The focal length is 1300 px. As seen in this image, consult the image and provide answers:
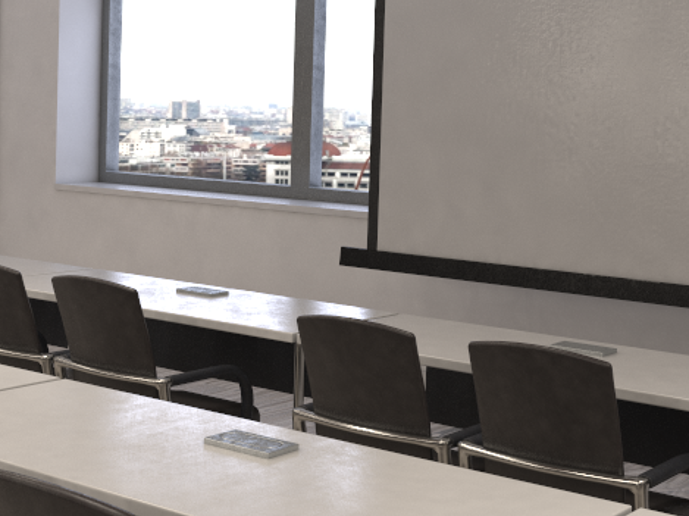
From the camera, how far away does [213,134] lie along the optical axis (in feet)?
26.9

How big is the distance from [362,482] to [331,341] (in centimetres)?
100

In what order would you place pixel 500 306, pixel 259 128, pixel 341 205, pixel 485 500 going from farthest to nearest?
1. pixel 259 128
2. pixel 341 205
3. pixel 500 306
4. pixel 485 500

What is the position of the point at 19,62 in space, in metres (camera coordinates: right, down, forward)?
(-2.17, -1.31, 8.62)

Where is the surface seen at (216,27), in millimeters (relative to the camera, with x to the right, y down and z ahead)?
(-805, -1451, 8113)

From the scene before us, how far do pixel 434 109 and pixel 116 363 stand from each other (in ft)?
7.97

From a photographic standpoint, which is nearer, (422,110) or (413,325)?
(413,325)

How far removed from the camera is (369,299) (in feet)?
23.1

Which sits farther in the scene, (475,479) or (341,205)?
(341,205)

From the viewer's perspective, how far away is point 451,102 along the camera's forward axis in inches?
232

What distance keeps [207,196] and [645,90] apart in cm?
320

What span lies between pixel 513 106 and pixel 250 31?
271cm

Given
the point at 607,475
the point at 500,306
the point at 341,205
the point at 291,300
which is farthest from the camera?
the point at 341,205

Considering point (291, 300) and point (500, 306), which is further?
point (500, 306)

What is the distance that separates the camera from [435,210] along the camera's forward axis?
5.99 metres

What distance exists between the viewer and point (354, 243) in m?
7.07

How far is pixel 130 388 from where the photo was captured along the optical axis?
4040mm

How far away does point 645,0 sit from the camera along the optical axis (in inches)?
209

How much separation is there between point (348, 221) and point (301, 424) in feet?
11.5

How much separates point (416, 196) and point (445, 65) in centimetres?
62

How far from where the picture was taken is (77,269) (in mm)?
5315

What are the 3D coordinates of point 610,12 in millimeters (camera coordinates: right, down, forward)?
(1112, -1025, 5397)

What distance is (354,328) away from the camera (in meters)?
3.36
